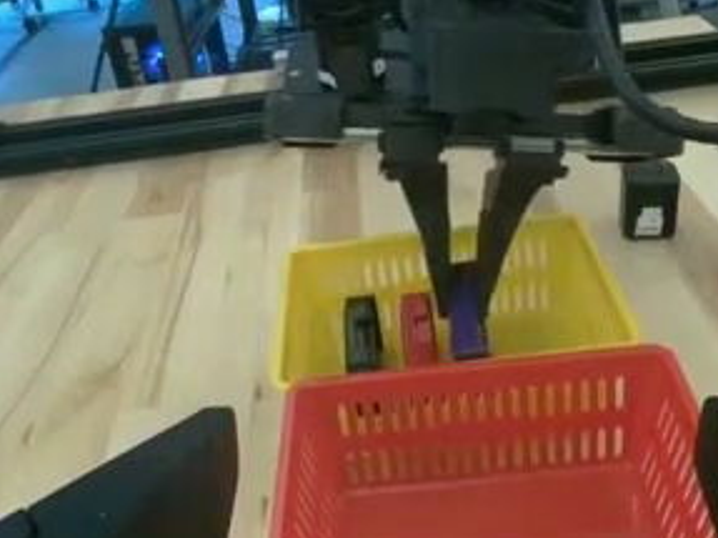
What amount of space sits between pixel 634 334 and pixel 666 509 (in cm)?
7.0

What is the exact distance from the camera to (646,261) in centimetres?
46.8

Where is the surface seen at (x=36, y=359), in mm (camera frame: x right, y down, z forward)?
(-184, 52, 472)

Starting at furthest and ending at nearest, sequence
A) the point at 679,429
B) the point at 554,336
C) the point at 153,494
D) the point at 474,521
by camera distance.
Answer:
the point at 554,336 > the point at 474,521 > the point at 679,429 > the point at 153,494

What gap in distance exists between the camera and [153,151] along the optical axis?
27.46 inches

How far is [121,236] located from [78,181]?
0.120 meters

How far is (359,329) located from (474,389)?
8.5 cm

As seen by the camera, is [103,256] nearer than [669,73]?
Yes

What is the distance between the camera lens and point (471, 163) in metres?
0.610

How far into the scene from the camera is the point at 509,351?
0.418 m

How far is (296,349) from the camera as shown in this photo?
37.0cm

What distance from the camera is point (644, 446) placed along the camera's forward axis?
0.321m

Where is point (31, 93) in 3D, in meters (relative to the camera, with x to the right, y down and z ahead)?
(-1.385, -0.742, 3.528)

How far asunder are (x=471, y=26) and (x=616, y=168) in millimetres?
312

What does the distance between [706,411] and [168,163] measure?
24.52 inches

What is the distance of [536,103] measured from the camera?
30.2 cm

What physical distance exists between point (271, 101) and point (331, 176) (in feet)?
0.914

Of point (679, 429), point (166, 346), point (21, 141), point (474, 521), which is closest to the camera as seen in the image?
point (679, 429)

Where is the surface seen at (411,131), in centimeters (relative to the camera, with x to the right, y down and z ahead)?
(2.3, -5.8, 34.5)

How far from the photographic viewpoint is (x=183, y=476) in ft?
0.280

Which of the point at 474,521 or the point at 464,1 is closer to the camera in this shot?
the point at 464,1

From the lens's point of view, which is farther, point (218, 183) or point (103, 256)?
point (218, 183)

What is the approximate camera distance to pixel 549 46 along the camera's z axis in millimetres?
293
